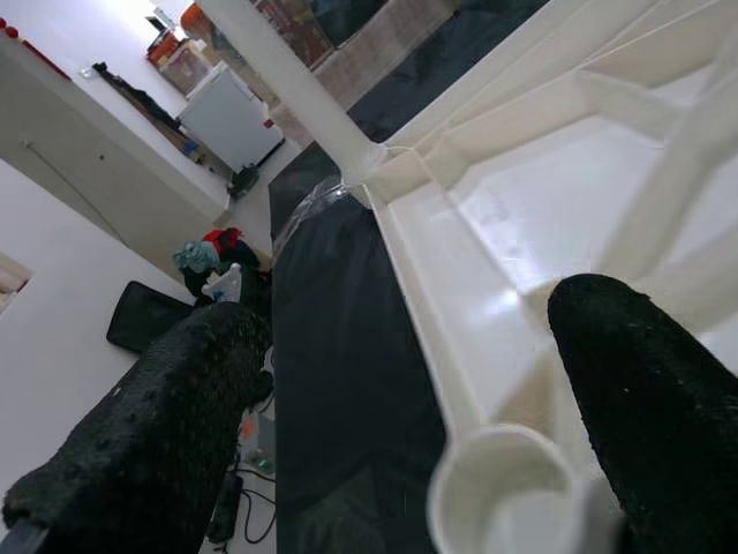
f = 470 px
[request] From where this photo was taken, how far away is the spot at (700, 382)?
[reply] The camera is 6.3 cm from the spot at (700, 382).
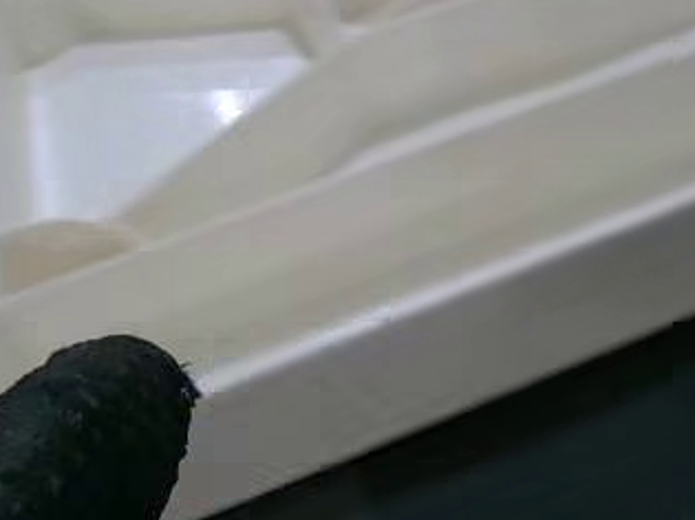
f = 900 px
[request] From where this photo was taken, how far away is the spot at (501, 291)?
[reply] The camera is 16.5 cm from the spot at (501, 291).
